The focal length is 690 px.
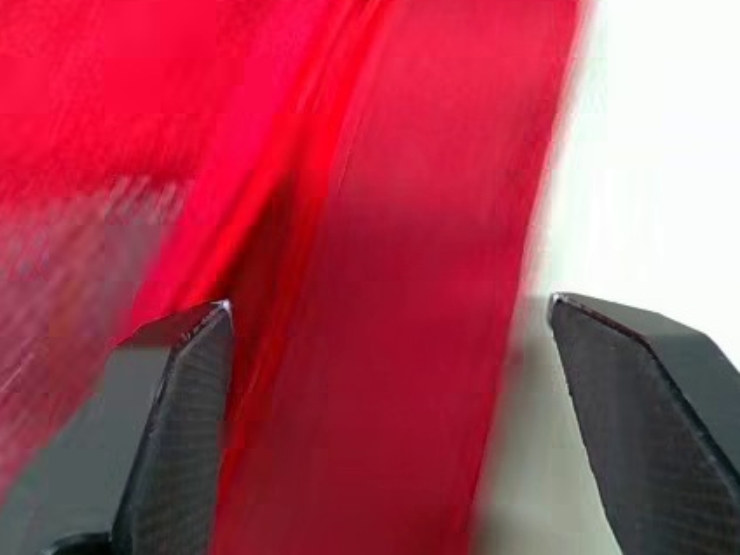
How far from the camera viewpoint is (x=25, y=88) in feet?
0.453

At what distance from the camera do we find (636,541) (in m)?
0.081

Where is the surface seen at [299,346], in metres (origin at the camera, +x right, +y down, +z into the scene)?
(-0.011, 0.011, 0.108)

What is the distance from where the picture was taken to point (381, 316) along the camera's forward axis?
112mm

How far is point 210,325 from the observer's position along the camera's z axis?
8.6 cm

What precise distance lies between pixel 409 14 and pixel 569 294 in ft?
0.205

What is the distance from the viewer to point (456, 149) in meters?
0.121

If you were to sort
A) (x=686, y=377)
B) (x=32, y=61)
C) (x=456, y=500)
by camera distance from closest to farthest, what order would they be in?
(x=686, y=377) < (x=456, y=500) < (x=32, y=61)

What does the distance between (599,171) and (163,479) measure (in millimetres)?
91

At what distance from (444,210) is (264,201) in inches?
1.19

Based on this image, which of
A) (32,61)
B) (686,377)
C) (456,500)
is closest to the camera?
(686,377)

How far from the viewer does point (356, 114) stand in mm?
120

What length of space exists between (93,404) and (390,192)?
6.3 centimetres

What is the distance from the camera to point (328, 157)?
117 millimetres

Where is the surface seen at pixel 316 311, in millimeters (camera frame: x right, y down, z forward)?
(-9, 6, 111)

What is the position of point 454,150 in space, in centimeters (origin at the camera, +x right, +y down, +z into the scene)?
(1.5, -2.2, 12.1)

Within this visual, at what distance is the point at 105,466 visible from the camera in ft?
0.203

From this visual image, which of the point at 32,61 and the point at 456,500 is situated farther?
the point at 32,61

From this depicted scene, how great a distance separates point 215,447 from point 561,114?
87 millimetres

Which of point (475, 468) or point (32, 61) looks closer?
point (475, 468)

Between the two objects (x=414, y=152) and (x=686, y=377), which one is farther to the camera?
(x=414, y=152)

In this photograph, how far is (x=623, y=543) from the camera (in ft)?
0.277
